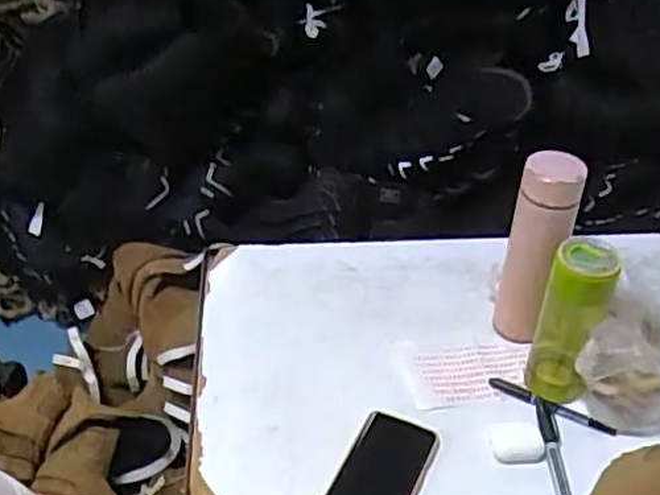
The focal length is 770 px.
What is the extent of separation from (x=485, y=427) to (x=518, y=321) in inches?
6.45

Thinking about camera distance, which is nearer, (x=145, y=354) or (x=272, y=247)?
(x=272, y=247)

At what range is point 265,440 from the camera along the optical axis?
0.81 metres

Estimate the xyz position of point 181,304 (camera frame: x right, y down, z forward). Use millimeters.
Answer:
(-319, 123, 1682)

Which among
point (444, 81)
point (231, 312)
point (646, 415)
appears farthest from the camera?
point (444, 81)

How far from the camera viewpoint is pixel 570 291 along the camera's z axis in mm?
772

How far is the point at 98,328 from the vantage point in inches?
77.91

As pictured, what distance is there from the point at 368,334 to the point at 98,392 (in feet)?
3.04

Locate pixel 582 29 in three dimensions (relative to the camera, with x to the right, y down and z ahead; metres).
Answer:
(0.622, -0.536, 1.891)

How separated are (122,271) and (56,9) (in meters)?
0.70

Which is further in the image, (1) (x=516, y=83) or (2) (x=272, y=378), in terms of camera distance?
(1) (x=516, y=83)

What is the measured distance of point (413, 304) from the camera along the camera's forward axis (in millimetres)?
996

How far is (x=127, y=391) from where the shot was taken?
1770 millimetres

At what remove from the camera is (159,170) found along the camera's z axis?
1.86 metres

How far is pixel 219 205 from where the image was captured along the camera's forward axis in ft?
5.96

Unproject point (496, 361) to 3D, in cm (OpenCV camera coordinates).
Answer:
(19.9, 13.5, 91.0)

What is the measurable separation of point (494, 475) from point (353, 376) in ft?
0.66

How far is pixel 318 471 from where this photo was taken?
2.520ft

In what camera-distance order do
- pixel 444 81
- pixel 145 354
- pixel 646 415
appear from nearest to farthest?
pixel 646 415 → pixel 145 354 → pixel 444 81

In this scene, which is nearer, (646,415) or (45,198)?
(646,415)

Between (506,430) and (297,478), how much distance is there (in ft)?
0.75

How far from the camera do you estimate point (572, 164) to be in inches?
32.46

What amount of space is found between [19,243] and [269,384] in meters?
1.36
